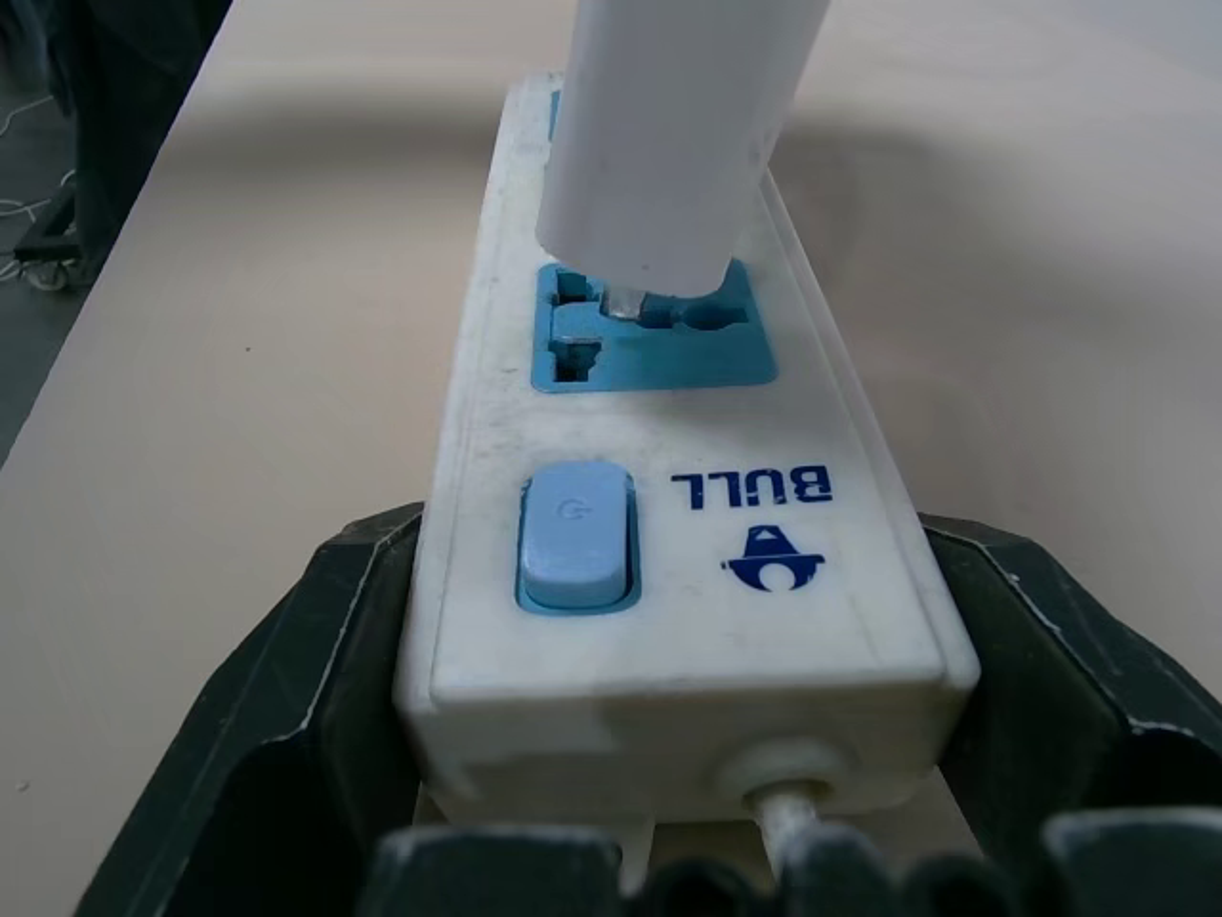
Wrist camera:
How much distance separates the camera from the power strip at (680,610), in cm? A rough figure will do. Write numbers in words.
seven centimetres
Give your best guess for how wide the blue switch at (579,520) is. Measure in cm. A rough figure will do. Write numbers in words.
one centimetre
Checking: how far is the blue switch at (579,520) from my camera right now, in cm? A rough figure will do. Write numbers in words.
seven centimetres
